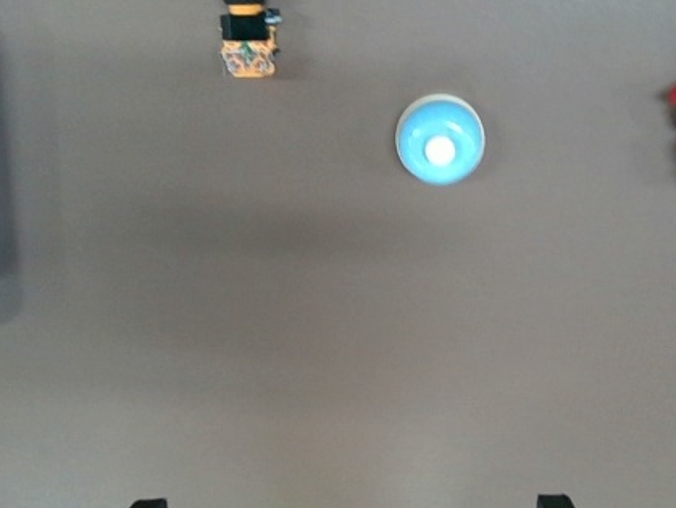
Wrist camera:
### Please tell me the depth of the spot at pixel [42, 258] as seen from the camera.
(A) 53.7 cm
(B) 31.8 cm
A

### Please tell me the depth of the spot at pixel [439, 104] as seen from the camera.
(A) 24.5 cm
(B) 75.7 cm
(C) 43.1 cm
C

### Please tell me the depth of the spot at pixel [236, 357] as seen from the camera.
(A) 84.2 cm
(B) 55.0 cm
B

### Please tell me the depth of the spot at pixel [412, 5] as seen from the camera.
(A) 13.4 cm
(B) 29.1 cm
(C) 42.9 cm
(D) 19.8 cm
C

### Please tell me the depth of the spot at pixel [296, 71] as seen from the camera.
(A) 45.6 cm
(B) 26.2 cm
A

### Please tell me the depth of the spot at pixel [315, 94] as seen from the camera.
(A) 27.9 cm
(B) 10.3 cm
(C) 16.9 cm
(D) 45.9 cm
D

